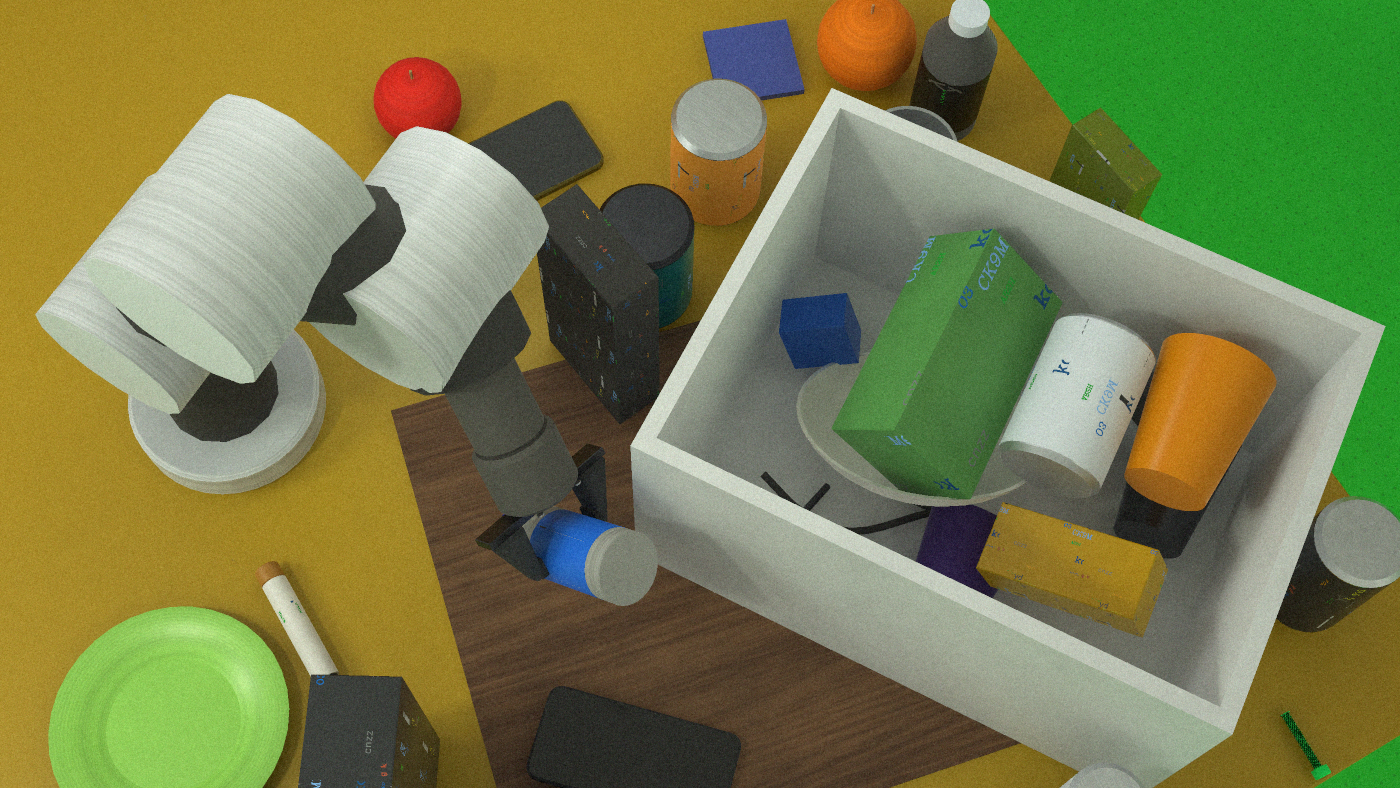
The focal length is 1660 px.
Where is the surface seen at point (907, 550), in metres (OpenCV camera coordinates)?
(0.156, 0.118, 1.244)

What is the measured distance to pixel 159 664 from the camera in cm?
120.0

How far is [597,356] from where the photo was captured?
3.971ft

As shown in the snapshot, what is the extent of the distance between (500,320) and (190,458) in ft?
1.176

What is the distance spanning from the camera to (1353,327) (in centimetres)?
108.3

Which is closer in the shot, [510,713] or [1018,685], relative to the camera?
[1018,685]

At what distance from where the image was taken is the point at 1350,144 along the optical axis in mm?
2409

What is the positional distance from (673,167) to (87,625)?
1.842 ft

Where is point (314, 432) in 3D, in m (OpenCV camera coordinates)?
(-0.294, 0.029, 1.263)

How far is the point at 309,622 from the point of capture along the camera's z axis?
1.205 m

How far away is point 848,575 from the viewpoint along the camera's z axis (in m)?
1.056

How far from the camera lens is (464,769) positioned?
3.866 ft

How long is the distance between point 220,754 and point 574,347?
0.388 metres

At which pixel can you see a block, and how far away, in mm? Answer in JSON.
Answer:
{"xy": [820, 330], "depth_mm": 1239}

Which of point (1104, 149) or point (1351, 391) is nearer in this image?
point (1351, 391)

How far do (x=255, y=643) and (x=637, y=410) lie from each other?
1.088 feet

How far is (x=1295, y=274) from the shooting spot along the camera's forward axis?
7.620 ft

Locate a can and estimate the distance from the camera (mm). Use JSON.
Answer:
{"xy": [718, 150], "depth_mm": 1258}

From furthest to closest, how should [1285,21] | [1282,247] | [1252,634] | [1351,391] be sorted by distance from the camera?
[1285,21], [1282,247], [1351,391], [1252,634]
